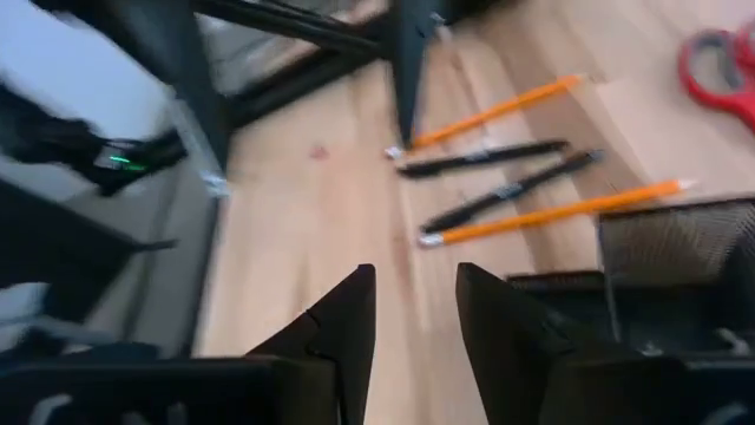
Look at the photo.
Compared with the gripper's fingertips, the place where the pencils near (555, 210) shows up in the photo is higher.
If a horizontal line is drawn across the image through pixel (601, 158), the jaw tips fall below it.
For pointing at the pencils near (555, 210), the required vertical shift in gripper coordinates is down.
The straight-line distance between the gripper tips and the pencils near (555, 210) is 195 mm.
